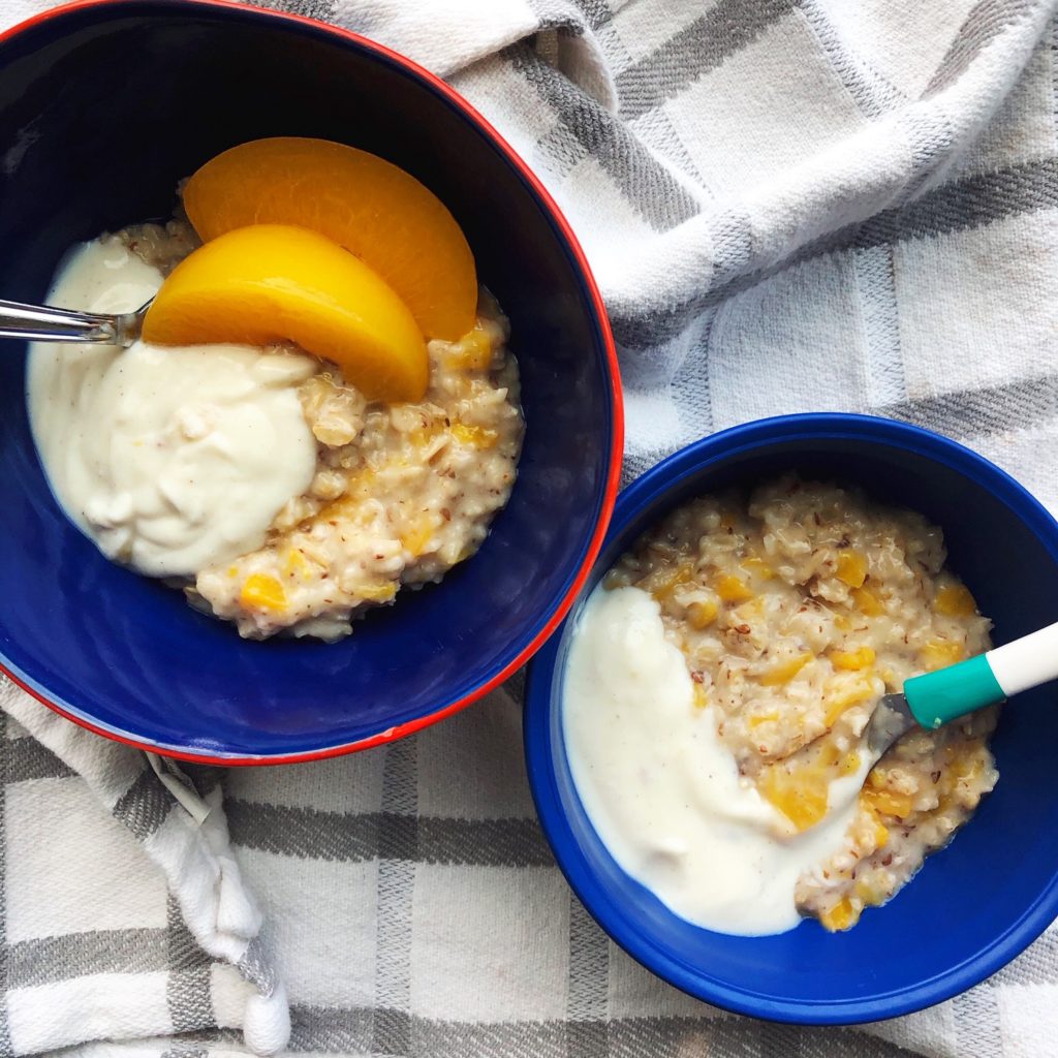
<question>how far apart the peach slice located at <346, 217> and the creamy yogurt located at <679, 780></question>
<answer>The distance is about 145 mm.</answer>
<question>How far does the creamy yogurt located at <679, 780> lie from the point of view of this shot?</question>
<answer>391 mm or so.</answer>
<question>Camera distance of the oatmeal located at <822, 667>?</question>
<answer>Roughly 395 mm.</answer>
<question>Report the depth value at the peach slice located at <346, 217>.</question>
<answer>About 373 mm from the camera.</answer>
<question>Along the viewing direction, how far away is the point at <738, 254>?</question>
<answer>Close to 404 mm.</answer>
